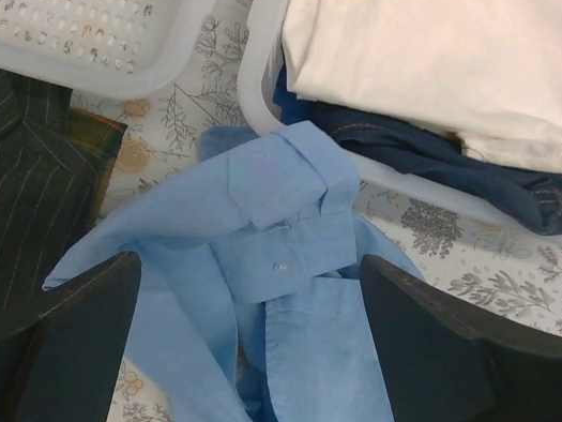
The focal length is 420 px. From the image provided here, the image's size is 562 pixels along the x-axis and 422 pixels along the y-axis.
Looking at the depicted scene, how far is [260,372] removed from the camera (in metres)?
0.312

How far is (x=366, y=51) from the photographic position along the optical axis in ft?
0.872

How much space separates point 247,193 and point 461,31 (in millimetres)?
188

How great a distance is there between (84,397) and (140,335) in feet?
0.376

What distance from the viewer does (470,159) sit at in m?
0.259

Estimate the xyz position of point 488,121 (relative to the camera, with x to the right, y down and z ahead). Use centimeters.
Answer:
(13.1, -5.7, 27.4)

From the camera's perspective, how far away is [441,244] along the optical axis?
0.377 metres

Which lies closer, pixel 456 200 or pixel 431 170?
pixel 431 170

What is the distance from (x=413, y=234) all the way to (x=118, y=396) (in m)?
0.273

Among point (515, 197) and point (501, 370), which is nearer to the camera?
point (501, 370)

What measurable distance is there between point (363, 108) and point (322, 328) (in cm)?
15.1

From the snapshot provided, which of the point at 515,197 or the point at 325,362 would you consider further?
the point at 325,362

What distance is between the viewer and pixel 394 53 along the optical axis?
0.269 m

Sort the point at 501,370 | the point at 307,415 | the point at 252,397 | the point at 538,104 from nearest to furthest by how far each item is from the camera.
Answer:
the point at 501,370, the point at 307,415, the point at 538,104, the point at 252,397

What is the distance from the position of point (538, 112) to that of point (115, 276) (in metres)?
0.286

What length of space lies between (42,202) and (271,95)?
155mm

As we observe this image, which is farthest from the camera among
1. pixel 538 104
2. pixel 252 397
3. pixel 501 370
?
pixel 252 397

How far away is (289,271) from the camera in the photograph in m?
0.293

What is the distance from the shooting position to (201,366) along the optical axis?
8.87 inches

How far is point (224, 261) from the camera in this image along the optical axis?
0.289 metres

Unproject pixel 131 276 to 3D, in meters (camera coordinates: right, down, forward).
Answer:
(-0.051, 0.022, 0.138)

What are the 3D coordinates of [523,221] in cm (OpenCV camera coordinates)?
(14.1, 0.6, 25.2)

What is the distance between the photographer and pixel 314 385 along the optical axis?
0.903 ft
